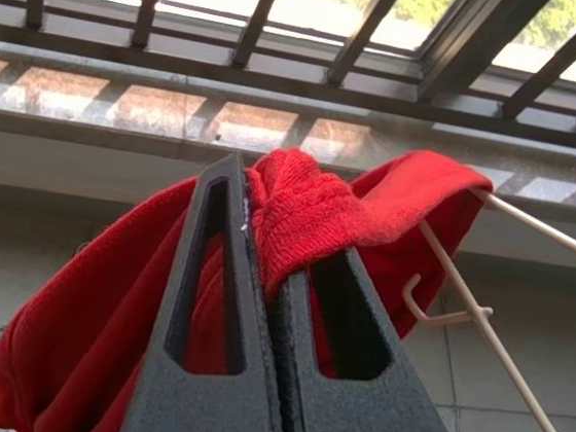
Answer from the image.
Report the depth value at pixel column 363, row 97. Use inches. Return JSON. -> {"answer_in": 35.6}
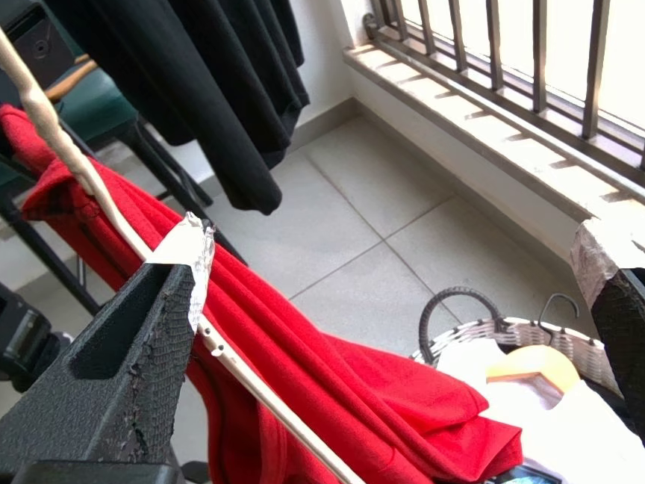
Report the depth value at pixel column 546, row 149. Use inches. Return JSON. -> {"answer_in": 38.4}
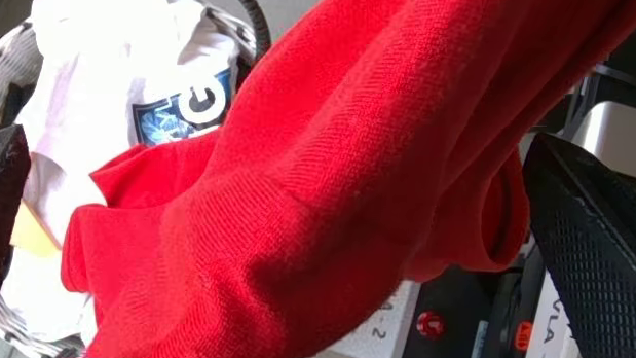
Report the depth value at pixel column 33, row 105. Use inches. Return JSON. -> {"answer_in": 24.8}
